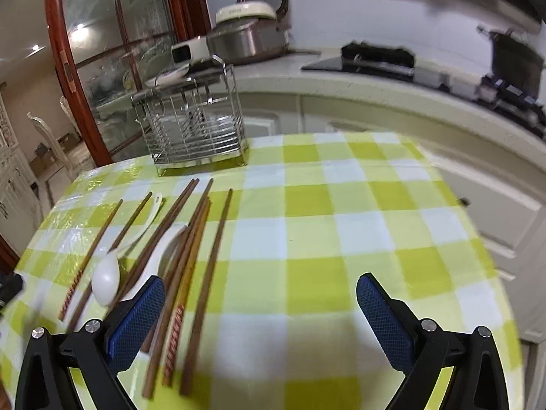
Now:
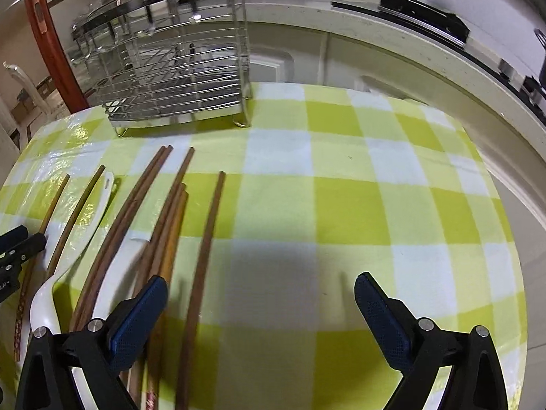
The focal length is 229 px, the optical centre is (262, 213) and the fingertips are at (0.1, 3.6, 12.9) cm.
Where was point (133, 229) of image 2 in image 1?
[177, 221]
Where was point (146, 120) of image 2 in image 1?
[181, 162]
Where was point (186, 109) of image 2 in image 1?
[206, 155]
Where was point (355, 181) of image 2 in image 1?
[312, 185]
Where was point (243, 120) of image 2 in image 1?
[242, 161]
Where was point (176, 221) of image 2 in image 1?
[204, 214]
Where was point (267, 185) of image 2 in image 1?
[257, 193]
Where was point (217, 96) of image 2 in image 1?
[225, 145]
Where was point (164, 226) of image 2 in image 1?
[197, 217]
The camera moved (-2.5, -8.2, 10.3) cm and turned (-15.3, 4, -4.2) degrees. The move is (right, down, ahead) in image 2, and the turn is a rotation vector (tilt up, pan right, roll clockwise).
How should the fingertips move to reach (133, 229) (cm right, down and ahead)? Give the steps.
In image 1: (177, 221)
Lens distortion: large, but it has little effect on this depth
Corrected for the turn = (177, 221) rotated by (15.3, -4, 4.2) degrees = (157, 151)
Disparity in y = 151 − 229 = -78 px
Pixels from centre = 151 − 213 = -62 px
Depth = (focal length × move down − pixels from centre × move ahead) / disparity = (229 × (-8.2) − (-62) × 10.3) / (-78) = (-1877.8 − (-638.6)) / (-78) = -1239.2 / (-78) = 15.9 cm
Right of the camera ≈ -10.1 cm
Down from the camera ≈ 1.2 cm
From the fingertips = (right, down, depth) − fingertips = (-10.1, 1.2, 15.9) − (0.1, 3.6, 12.9) = (-10.2, -2.4, 3.0) cm
Between the fingers? no
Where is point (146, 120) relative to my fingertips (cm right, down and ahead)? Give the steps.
In image 1: (181, 162)
Lens distortion: too large to triangulate
Depth ≈ 18.6 cm
Right of the camera ≈ -11.1 cm
Down from the camera ≈ -9.0 cm
From the fingertips = (right, down, depth) − fingertips = (-11.1, -9.0, 18.6) − (0.1, 3.6, 12.9) = (-11.2, -12.6, 5.7) cm
Between the fingers? no
